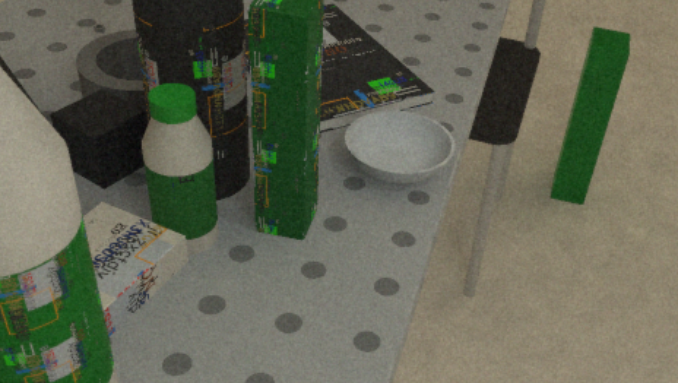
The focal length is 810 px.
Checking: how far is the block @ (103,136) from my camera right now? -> 64.1 centimetres.
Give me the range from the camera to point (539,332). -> 179.4 centimetres.
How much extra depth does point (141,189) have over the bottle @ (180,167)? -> 10.8 centimetres.
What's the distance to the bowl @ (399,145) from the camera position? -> 72.7 centimetres.
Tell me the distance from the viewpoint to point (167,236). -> 58.6 centimetres.
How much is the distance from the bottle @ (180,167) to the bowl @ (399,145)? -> 23.2 centimetres.
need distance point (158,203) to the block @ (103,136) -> 9.2 centimetres.
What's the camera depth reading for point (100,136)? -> 63.9 centimetres.
